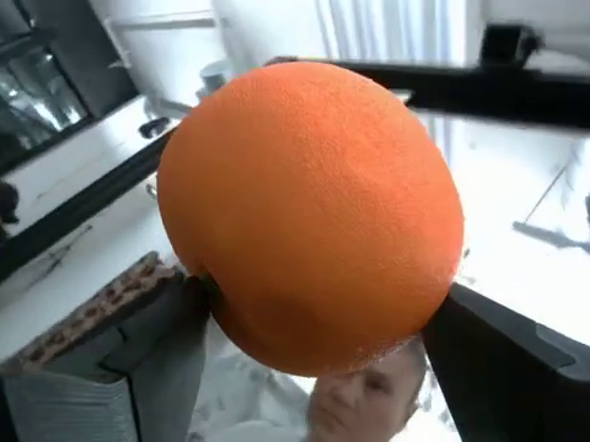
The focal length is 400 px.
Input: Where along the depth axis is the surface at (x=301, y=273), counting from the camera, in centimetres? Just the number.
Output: 8.5
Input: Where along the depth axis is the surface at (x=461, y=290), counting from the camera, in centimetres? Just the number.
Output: 9.5
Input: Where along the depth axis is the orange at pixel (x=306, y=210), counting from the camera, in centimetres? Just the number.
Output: 8.4
